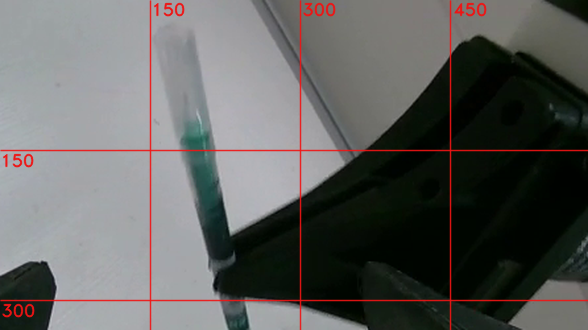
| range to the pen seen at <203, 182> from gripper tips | 0.033 m |
